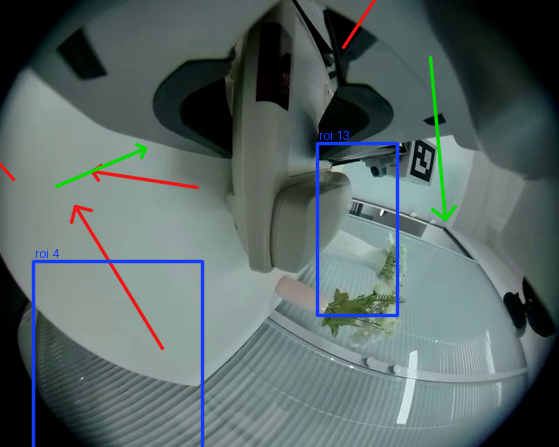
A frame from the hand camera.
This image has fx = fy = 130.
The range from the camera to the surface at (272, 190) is 0.061 m.
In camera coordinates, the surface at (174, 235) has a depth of 0.088 m.
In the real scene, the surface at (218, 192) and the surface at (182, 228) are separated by 0.045 m, point to point.
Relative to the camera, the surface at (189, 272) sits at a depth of 0.106 m.
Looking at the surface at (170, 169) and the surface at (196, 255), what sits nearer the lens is the surface at (170, 169).
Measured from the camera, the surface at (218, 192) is 0.113 m away.
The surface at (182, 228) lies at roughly 0.093 m from the camera.
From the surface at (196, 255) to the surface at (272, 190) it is 0.099 m.
